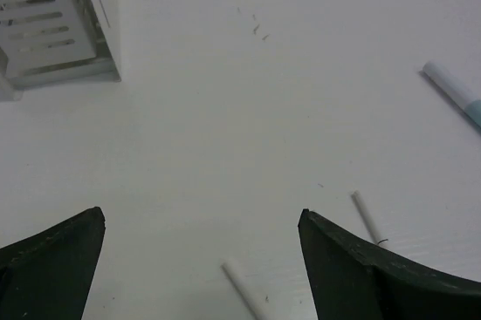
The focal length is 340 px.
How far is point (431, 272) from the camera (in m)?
0.082
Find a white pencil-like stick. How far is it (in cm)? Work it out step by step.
Position in the image: (368, 220)
Edges: (353, 193), (381, 242)
Apparent span = √((381 − 353)² + (242 − 193)²) = 56 px
Actual span ≈ 3.9 cm
Distance from the camera = focal length × actual span / apparent span = 340 × 3.9 / 56 = 23.7 cm
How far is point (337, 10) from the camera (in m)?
0.370
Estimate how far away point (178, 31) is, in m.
0.372
